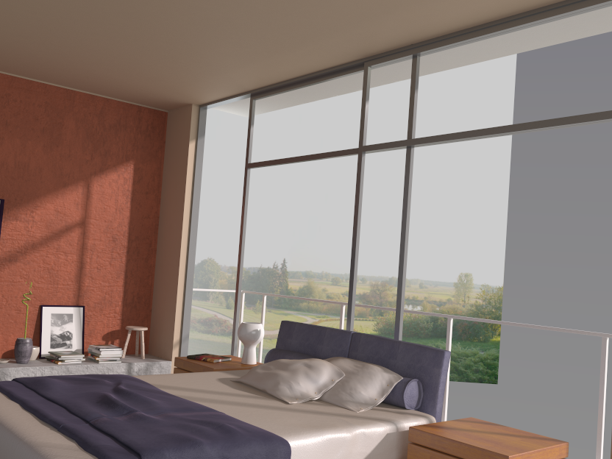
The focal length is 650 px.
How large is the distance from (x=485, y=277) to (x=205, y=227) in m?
10.6

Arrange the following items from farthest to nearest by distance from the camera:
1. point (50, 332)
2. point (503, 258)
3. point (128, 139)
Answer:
point (503, 258) > point (128, 139) > point (50, 332)

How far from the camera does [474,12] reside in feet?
14.2

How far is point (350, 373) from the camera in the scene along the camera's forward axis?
13.6ft

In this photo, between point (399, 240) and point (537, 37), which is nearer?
point (537, 37)

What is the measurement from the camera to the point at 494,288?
2414 cm

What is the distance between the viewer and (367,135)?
24.5m

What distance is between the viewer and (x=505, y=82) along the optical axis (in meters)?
24.6

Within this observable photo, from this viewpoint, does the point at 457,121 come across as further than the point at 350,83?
Yes

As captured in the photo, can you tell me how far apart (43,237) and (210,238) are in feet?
56.9

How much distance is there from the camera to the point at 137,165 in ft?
25.0

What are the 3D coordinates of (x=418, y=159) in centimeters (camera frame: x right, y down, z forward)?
(425, -261, 2447)

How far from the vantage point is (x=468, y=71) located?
81.0 feet

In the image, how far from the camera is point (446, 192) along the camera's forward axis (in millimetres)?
24377

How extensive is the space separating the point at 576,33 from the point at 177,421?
3.68 meters

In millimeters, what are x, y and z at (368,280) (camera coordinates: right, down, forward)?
(2315, 1904, 24174)

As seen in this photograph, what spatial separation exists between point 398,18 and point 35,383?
3.31 metres

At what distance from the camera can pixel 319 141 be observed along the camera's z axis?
24.5 metres

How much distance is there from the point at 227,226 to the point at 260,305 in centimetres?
319

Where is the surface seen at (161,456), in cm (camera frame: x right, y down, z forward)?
(-59, 93, 267)

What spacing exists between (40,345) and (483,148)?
20.5m

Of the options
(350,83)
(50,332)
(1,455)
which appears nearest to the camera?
(1,455)

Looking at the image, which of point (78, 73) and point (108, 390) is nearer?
point (108, 390)
